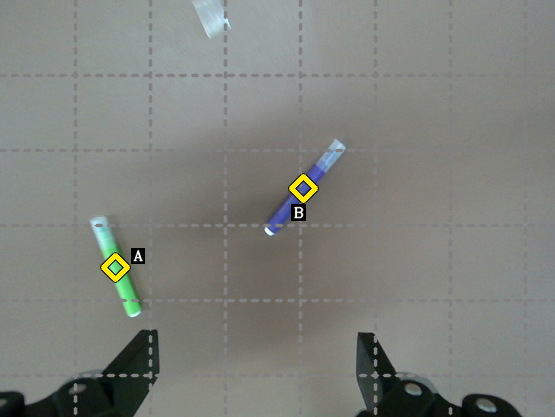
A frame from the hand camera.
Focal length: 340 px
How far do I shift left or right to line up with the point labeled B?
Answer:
Right by 3.5 cm
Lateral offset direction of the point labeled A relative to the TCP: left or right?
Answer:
Left
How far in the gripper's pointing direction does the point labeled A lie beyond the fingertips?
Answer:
22.1 cm
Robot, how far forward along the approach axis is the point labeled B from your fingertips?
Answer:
21.9 cm
